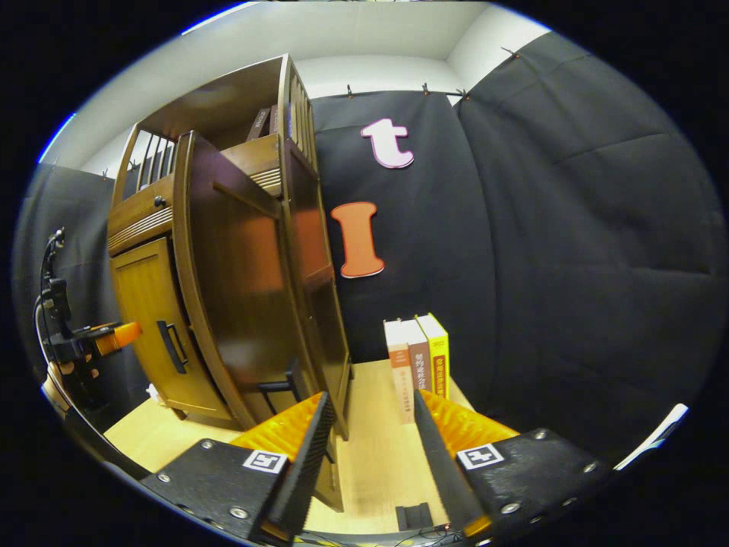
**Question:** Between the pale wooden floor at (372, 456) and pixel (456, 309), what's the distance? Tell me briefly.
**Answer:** 0.75 m

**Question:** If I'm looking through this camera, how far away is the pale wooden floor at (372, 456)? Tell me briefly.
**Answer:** Roughly 0.40 m from the viewpoint.

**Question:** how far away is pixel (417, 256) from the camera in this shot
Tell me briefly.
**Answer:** Around 0.96 m.

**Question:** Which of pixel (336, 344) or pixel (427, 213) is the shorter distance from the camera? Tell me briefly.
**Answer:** Pixel (336, 344) is nearer the lens.

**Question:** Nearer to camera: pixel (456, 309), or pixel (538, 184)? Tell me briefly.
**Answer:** Should be pixel (538, 184).

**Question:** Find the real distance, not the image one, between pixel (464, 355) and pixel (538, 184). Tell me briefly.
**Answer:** The distance is about 0.88 m.

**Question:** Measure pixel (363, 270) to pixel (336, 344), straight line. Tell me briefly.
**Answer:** Somewhere around 0.40 m.

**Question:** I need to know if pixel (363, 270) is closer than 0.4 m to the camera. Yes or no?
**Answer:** No.

